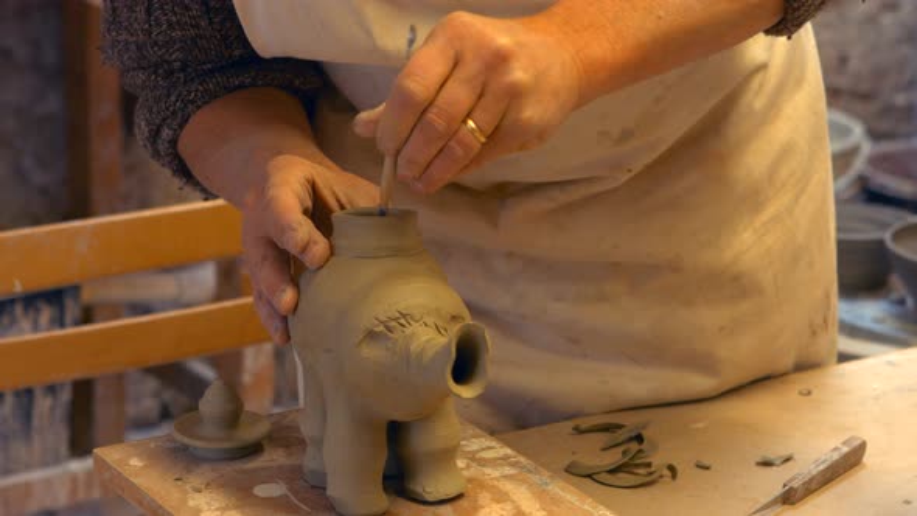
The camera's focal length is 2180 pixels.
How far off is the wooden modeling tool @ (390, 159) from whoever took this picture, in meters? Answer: 1.68
